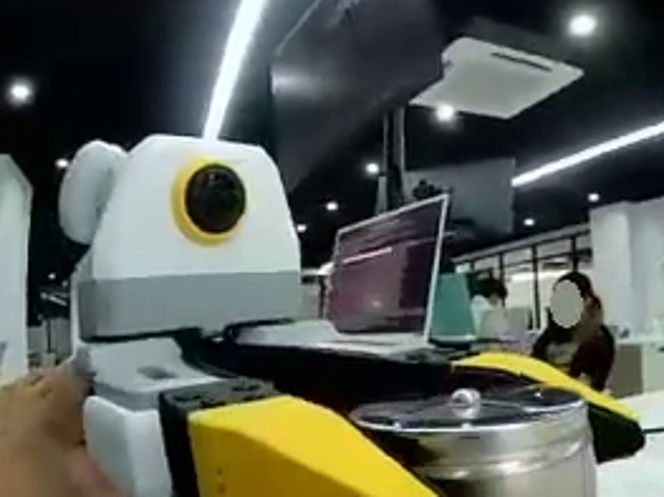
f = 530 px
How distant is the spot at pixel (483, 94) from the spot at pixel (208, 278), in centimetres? It's about 366.1 cm.
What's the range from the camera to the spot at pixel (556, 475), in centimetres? Around 6.6 cm.
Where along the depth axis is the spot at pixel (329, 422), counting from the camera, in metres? 0.075 m, roughly.
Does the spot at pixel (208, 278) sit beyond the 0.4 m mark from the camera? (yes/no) No.
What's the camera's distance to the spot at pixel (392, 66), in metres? The spot at pixel (392, 66) sits about 0.792 m away.
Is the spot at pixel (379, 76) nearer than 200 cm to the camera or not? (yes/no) Yes.
